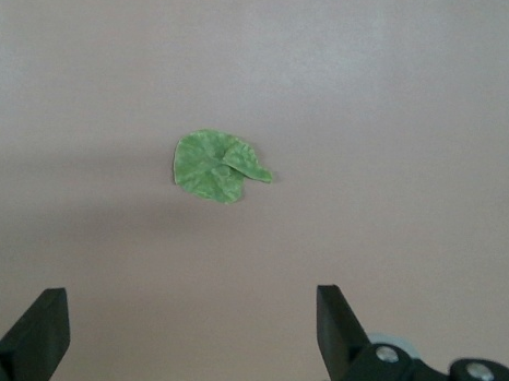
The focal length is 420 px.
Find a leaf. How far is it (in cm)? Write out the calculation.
Position in the image: (213, 161)
Endpoints: (175, 155), (271, 179)
Span in the image = √((271 - 175)² + (179 - 155)²) = 99 px
Physical span ≈ 14.4 cm
Depth = focal length · physical span / span in the image = 420 · 14.4 / 99 = 61.1 cm
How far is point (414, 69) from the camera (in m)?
0.59
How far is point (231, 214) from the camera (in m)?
0.62
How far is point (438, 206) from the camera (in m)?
0.61
